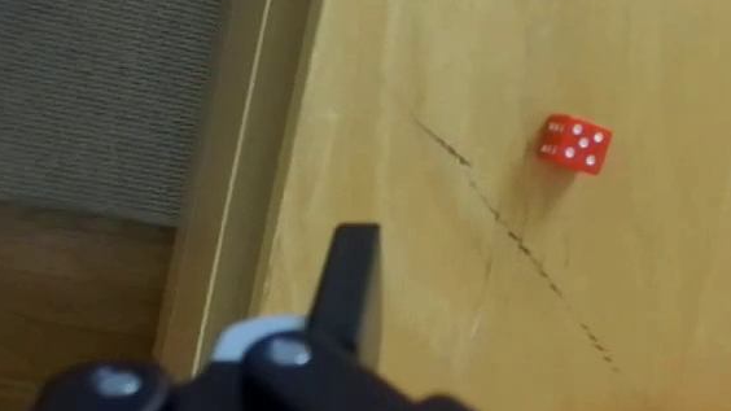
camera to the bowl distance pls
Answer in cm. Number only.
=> Not found.
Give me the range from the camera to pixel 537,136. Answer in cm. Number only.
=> 29.7
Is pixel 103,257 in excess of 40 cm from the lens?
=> Yes.
